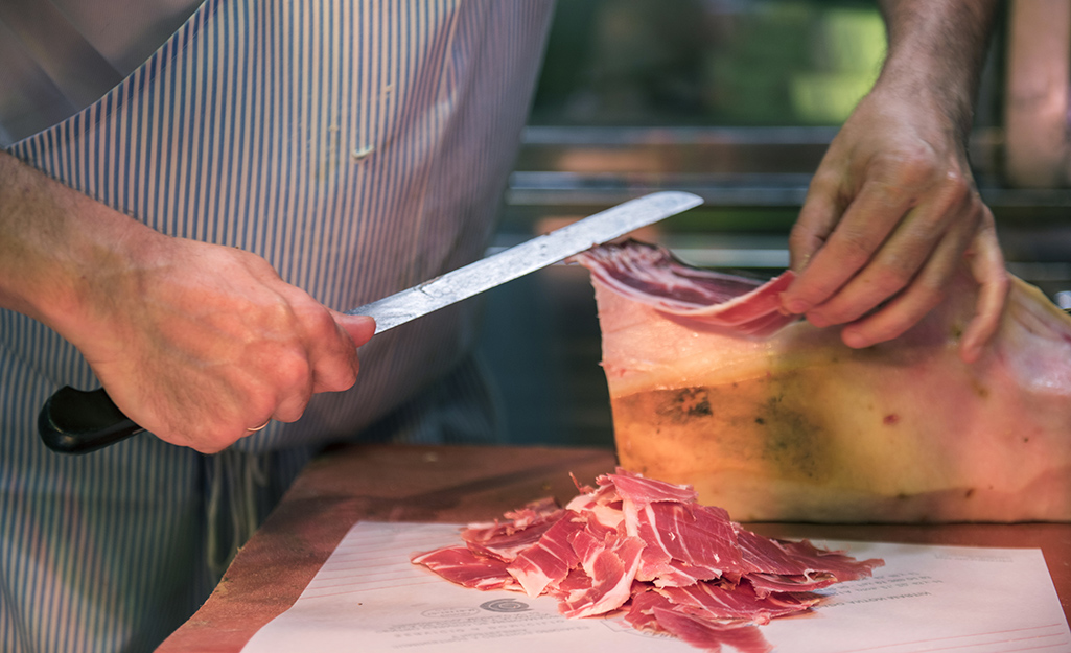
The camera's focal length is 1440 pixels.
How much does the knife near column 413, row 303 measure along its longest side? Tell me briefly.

The maximum extent of the knife near column 413, row 303 is roughly 36.6 cm.

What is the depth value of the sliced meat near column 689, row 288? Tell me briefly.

Looking through the camera, the sliced meat near column 689, row 288 is about 81.5 cm away.

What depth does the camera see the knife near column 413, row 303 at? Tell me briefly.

In this image, the depth of the knife near column 413, row 303 is roughly 74.6 cm.

